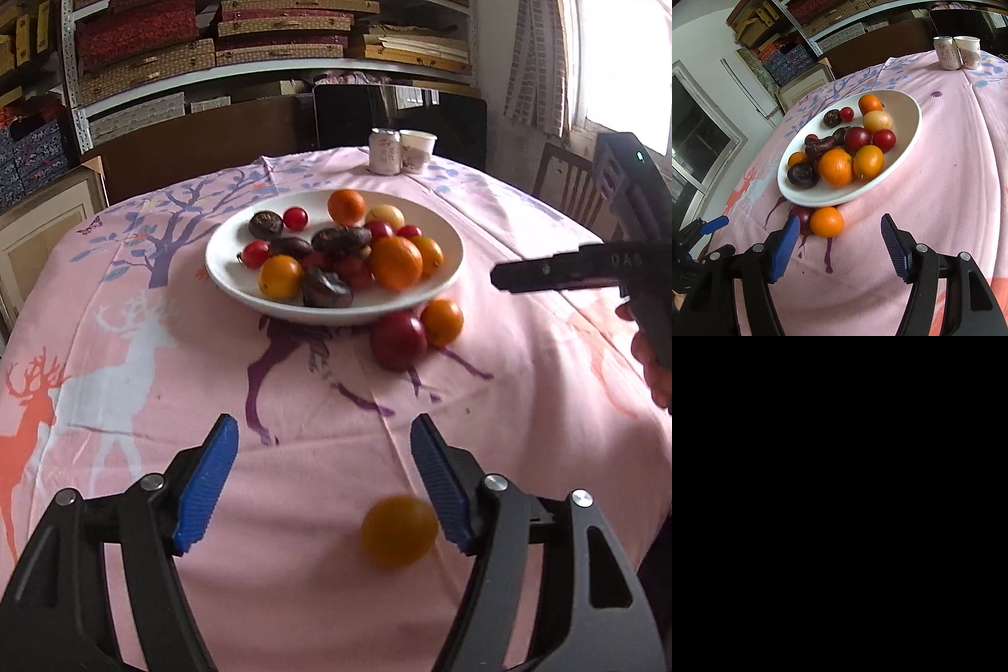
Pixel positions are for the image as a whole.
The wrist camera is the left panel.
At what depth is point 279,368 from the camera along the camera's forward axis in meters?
0.226

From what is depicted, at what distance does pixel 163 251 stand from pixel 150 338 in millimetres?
172

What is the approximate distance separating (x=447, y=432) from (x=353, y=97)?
4.341ft

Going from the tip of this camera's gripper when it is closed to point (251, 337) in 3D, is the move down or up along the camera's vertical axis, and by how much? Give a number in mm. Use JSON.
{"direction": "up", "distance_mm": 36}

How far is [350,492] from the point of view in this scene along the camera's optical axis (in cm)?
16.2

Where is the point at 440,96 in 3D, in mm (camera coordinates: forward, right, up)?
(1133, 506, 1138)

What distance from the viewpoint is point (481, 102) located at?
1189 millimetres

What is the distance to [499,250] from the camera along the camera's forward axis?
353mm

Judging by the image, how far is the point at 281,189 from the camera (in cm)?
50.4

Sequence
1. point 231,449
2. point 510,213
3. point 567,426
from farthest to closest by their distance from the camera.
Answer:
point 510,213, point 567,426, point 231,449

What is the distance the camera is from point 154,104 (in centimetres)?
82.8

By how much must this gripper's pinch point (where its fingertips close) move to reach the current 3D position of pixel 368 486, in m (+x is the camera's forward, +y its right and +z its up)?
(0.034, 0.024, -0.048)

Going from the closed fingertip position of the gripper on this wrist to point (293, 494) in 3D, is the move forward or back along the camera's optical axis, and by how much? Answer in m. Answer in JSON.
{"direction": "forward", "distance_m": 0.031}

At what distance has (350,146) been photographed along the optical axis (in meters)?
1.148

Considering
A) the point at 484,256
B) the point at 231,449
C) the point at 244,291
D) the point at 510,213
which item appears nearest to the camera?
the point at 231,449

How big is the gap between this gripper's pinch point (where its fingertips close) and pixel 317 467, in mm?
58

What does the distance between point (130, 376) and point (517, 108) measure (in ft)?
6.054

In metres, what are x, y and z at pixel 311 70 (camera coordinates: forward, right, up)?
(1.034, -0.091, 1.171)

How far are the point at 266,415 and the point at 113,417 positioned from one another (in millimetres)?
120

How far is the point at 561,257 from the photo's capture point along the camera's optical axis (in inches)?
5.67

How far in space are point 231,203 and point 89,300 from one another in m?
0.280

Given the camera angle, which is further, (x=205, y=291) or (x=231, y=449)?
(x=205, y=291)

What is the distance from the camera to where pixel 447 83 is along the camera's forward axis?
1.206 m

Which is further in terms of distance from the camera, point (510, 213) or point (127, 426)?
point (510, 213)

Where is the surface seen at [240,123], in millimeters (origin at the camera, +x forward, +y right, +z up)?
(1000, -360, 827)

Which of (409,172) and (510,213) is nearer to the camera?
(510,213)

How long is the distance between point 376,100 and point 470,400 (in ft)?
4.414
